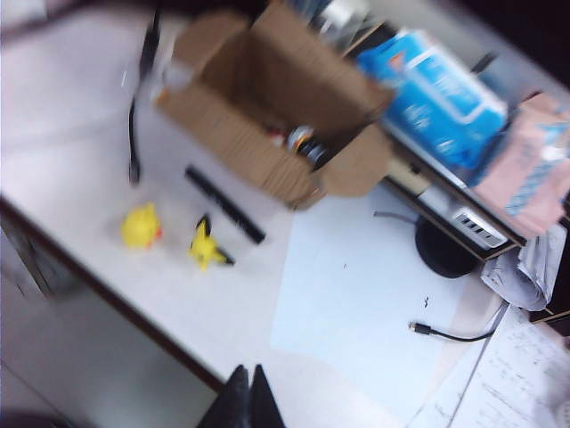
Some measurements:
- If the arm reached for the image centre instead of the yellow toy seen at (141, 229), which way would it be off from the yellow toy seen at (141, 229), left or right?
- Right.
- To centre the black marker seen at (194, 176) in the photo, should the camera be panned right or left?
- Left.
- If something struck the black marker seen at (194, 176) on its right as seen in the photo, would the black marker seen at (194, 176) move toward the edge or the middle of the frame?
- The edge.
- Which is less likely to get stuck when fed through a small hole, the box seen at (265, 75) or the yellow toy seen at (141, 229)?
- The yellow toy.
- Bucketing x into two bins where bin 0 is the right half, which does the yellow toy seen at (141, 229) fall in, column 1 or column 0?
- Column 1.
